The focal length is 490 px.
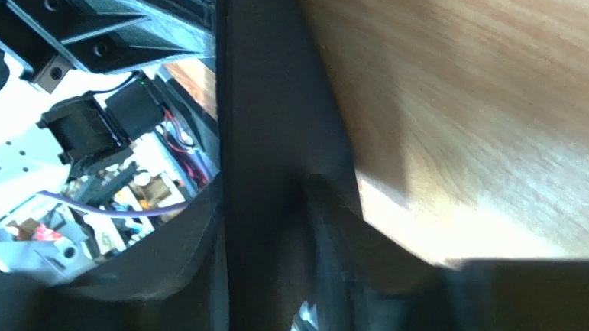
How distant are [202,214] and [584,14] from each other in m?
0.08

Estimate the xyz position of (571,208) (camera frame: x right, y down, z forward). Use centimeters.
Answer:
(5.6, 0.8, 10.3)

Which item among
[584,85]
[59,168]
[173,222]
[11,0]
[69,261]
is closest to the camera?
[584,85]

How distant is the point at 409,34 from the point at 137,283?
7.7 centimetres

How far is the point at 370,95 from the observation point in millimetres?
144

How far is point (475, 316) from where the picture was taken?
0.03m

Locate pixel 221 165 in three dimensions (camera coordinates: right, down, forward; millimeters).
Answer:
(-18, 0, 120)

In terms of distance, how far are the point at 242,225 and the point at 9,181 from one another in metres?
0.44

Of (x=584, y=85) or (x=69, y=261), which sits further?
(x=69, y=261)

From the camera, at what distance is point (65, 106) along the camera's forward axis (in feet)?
1.74

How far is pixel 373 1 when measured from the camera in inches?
4.41

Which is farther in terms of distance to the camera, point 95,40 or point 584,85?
point 95,40

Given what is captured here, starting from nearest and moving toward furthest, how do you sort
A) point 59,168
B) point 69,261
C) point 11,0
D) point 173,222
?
point 173,222 < point 11,0 < point 59,168 < point 69,261

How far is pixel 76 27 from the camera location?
202mm

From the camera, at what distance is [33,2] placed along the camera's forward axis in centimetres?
19.0

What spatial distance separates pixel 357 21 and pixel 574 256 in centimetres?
7.4

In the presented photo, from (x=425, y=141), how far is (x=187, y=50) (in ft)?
0.36

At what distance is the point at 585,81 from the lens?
0.259 ft

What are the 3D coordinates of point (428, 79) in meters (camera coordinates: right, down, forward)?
(0.031, -0.020, 0.115)

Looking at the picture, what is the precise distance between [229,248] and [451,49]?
0.07 m

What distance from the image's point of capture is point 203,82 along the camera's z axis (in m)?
0.38

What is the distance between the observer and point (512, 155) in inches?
4.24

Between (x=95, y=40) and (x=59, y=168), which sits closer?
(x=95, y=40)
